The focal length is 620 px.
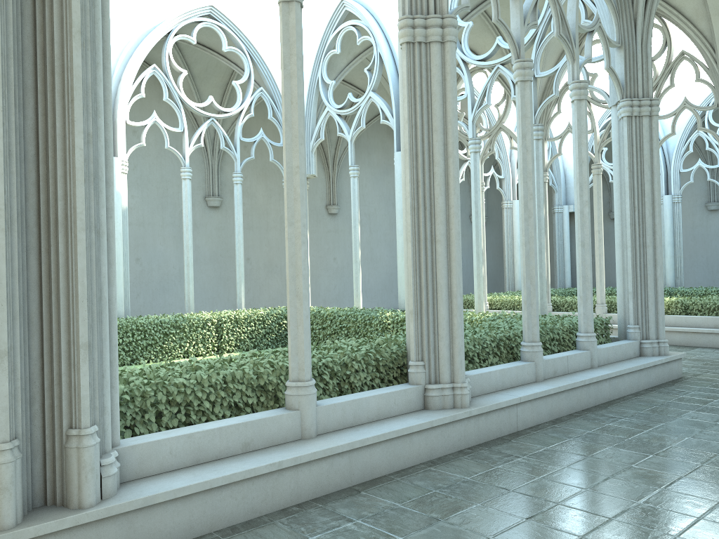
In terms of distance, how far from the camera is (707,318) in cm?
1272

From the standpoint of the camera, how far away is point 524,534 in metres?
3.85

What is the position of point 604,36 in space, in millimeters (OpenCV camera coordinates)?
(3433, -3257, 8712)

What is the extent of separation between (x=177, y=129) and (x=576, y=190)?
8791mm

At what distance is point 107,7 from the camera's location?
3.98 meters

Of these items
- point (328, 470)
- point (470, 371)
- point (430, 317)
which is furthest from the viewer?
point (470, 371)

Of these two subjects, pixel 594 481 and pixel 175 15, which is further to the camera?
pixel 175 15

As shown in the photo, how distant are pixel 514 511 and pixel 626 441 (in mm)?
2183

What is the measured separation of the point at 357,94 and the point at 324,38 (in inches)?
244

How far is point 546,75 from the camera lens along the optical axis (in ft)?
33.5

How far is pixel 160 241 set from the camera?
17441mm

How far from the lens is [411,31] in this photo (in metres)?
5.86

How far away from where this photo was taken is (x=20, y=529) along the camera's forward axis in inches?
127

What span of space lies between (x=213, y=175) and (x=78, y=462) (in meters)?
15.7

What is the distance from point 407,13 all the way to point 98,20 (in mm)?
3102

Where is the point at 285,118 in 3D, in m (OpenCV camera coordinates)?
(-0.59, -1.20, 4.94)

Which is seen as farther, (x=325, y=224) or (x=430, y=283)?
(x=325, y=224)

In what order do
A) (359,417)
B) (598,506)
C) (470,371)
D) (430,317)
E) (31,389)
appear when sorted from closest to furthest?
1. (31,389)
2. (598,506)
3. (359,417)
4. (430,317)
5. (470,371)

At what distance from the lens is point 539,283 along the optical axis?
1037cm

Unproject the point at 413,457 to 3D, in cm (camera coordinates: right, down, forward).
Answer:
(46, 160, 529)

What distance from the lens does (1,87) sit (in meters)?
3.30

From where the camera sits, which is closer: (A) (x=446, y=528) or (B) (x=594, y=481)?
(A) (x=446, y=528)

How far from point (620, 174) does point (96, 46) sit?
774 cm
